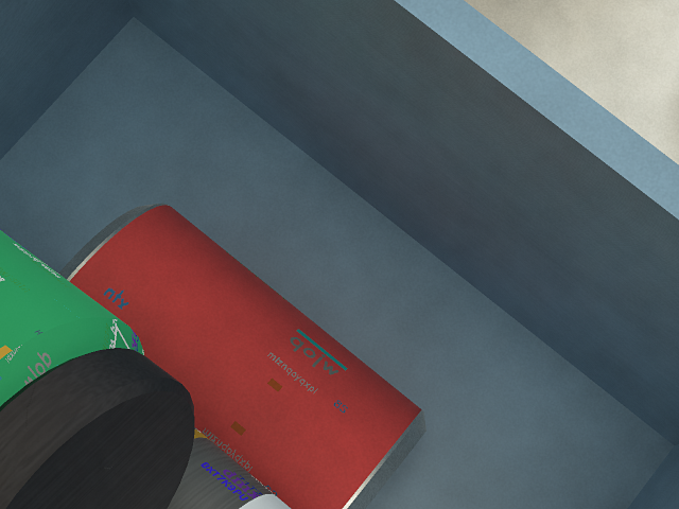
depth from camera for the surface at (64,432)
~0.254 m
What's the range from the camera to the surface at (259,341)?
~0.390 m
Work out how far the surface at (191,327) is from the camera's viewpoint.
~0.386 m
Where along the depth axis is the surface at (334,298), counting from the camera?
~0.464 m
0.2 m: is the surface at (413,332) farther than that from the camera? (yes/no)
Yes
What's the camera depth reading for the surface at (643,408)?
~0.445 m
